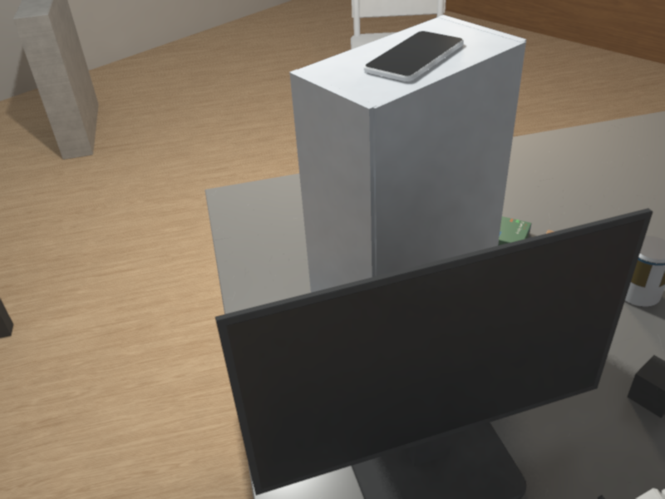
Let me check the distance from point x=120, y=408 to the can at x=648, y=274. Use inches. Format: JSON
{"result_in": 58.9}

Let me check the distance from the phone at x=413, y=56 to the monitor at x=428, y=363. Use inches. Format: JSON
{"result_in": 16.1}

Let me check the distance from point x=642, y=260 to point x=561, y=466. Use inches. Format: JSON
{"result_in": 15.7}

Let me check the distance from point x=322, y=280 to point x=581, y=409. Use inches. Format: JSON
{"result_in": 17.7}

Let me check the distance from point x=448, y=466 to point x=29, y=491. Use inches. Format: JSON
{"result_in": 51.6}

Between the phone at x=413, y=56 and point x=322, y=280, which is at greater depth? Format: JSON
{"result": "point x=322, y=280"}

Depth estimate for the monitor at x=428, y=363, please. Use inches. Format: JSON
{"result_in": 30.1}

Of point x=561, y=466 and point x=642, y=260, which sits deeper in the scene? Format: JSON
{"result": "point x=642, y=260"}

